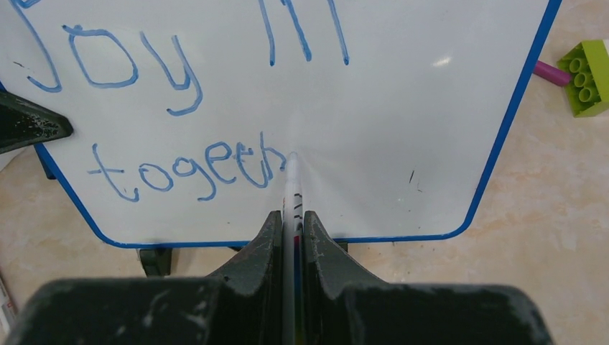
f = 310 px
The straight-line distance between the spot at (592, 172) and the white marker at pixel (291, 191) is 302 millimeters.
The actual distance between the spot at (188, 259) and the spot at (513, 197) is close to 301 millimeters.
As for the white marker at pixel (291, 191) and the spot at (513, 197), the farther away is the spot at (513, 197).
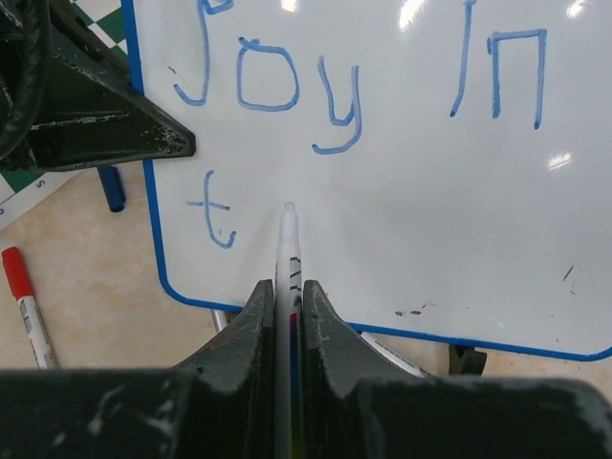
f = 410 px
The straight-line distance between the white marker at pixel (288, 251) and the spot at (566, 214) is 156 millimeters.
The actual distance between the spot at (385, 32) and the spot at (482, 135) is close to 68 millimeters.
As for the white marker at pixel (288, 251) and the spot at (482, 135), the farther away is the spot at (482, 135).
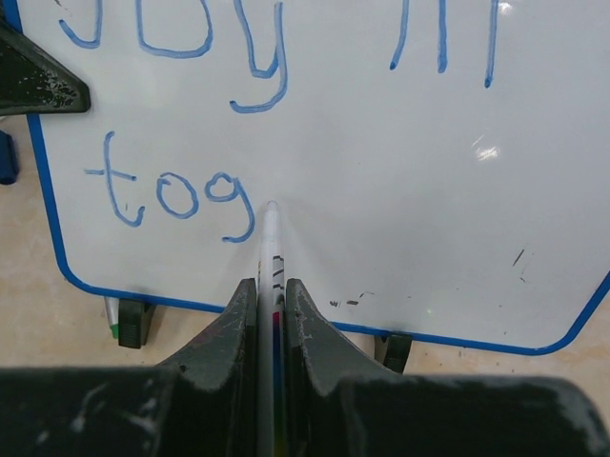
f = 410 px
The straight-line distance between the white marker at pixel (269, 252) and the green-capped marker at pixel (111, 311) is 143 millimeters.
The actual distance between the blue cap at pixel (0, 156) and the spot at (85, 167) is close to 130 millimeters.
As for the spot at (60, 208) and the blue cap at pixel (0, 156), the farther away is the blue cap at pixel (0, 156).
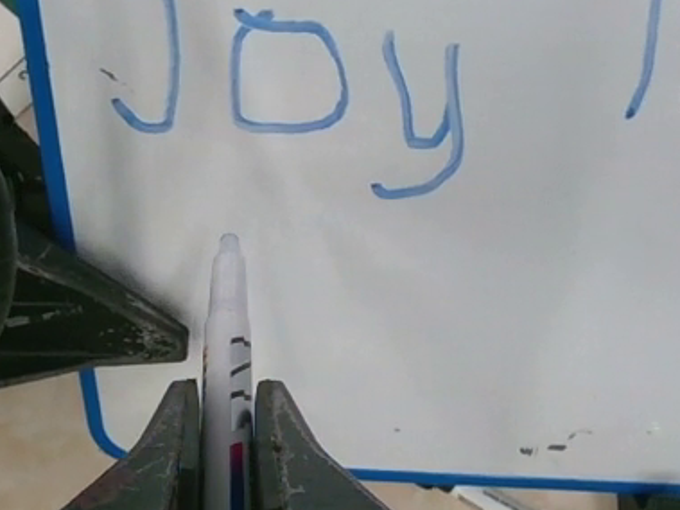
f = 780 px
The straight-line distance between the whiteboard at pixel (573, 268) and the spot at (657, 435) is 82 millimeters.
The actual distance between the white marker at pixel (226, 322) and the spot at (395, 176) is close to 76 millimeters.
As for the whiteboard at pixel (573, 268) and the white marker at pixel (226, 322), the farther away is the whiteboard.
